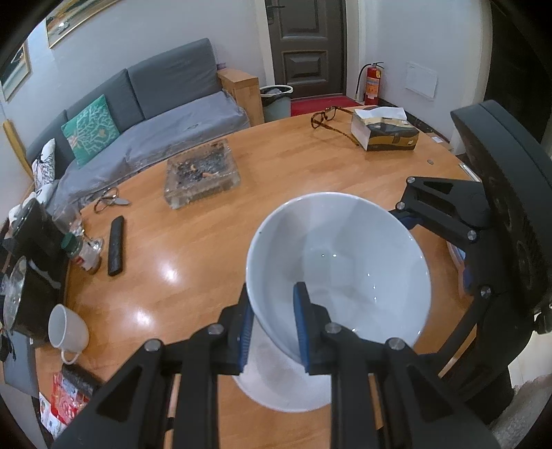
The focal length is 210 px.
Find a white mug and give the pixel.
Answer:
(67, 332)

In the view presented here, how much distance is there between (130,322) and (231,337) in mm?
291

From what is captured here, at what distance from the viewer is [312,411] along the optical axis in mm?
173

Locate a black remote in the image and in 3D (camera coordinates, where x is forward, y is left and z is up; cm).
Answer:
(116, 245), at (33.3, 31.8, -2.4)

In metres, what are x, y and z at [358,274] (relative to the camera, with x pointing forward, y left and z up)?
(0.160, -0.068, -0.033)

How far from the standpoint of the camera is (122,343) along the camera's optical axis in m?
0.231

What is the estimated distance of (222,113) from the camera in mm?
933

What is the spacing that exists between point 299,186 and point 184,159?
278 mm

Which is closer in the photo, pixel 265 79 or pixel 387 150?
pixel 387 150

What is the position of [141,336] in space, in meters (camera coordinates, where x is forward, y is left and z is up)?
(0.239, 0.198, -0.153)

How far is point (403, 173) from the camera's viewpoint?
388 millimetres

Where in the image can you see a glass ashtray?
(202,176)

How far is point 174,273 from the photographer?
301mm

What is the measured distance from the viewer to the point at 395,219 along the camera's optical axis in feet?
0.449

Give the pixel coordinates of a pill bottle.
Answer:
(83, 252)

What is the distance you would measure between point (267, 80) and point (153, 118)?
3.175 ft

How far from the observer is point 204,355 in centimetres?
6.4

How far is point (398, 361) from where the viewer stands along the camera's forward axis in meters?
0.057

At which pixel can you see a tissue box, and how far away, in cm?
[385, 133], 39.5 cm

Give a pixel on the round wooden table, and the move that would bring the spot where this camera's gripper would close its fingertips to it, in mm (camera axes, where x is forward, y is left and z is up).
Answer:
[193, 249], offset (194, 132, 10)

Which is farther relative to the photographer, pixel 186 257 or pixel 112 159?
pixel 112 159

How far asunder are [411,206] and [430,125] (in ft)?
6.344
